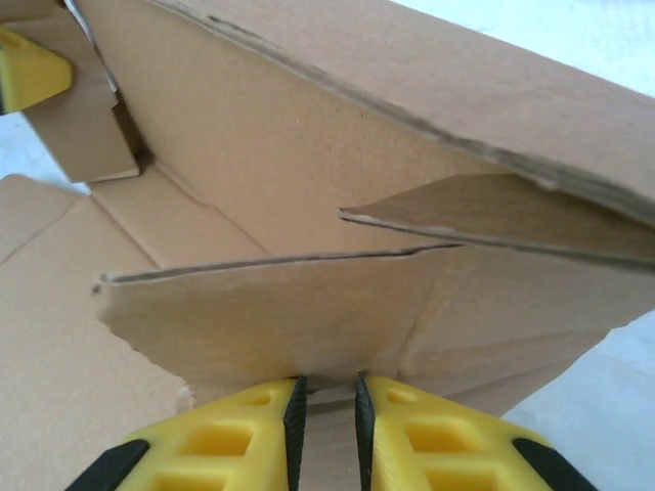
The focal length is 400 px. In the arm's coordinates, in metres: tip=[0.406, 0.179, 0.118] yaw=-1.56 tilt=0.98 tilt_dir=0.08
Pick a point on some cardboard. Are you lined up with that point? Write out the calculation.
Cardboard: pixel (76, 123)
Going straight down, the gripper lands at: (330, 401)
Offset right in the image ≈ -0.157 m
Offset up in the image ≈ 0.170 m
Image right, in the arm's axes = (cos(yaw), sin(yaw)) = (cos(-1.56), sin(-1.56)) = (0.011, -1.000)
Image up, in the arm's axes = (-sin(yaw), cos(yaw)) = (1.000, 0.011)
Move = offset right × image right + offset up × image up = -0.157 × (0.011, -1.000) + 0.170 × (1.000, 0.011) = (0.168, 0.159) m
New position = tip + move = (0.406, 0.179) + (0.168, 0.159) = (0.574, 0.338) m
Distance to move = √(0.168² + 0.159²) = 0.231 m
Lined up (within 0.02 m)? 0.231 ≥ 0.02, so no
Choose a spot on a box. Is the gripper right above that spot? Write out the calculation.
Box: pixel (288, 115)
Going straight down, the gripper lands at: (330, 401)
Offset right in the image ≈ -0.011 m
Offset up in the image ≈ 0.087 m
Image right, in the arm's axes = (cos(yaw), sin(yaw)) = (cos(-1.56), sin(-1.56)) = (0.011, -1.000)
Image up, in the arm's axes = (-sin(yaw), cos(yaw)) = (1.000, 0.011)
Move = offset right × image right + offset up × image up = -0.011 × (0.011, -1.000) + 0.087 × (1.000, 0.011) = (0.087, 0.012) m
New position = tip + move = (0.406, 0.179) + (0.087, 0.012) = (0.493, 0.191) m
Distance to move = √(0.087² + 0.012²) = 0.088 m
Lined up (within 0.02 m)? 0.088 ≥ 0.02, so no
